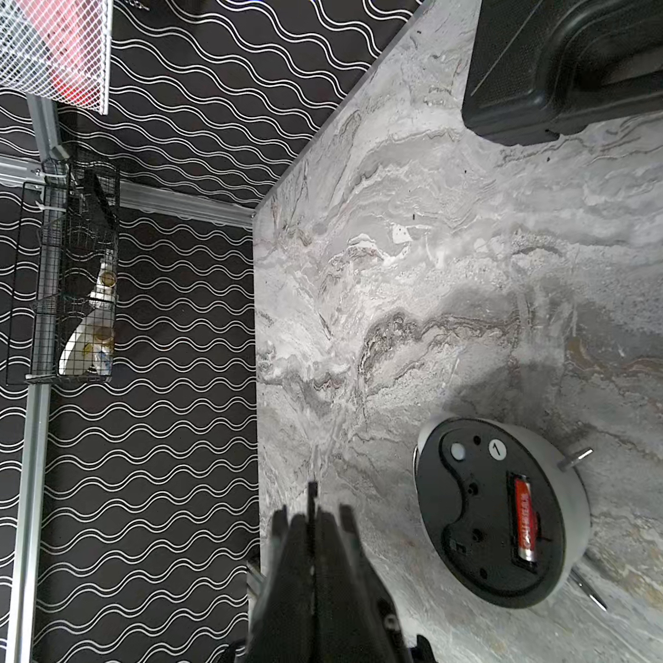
Q: Which way should I jog the tool to line it up with the small red cylindrical battery, left or right? Use a full sentence.
A: For alignment with the small red cylindrical battery, the direction of travel is right.
Q: Distance from the jaw tips to the small red cylindrical battery along the approach axis, in centimetres? Use a full sentence.
A: Along the tool axis, the small red cylindrical battery sits beyond the tool tip by 11.4 cm.
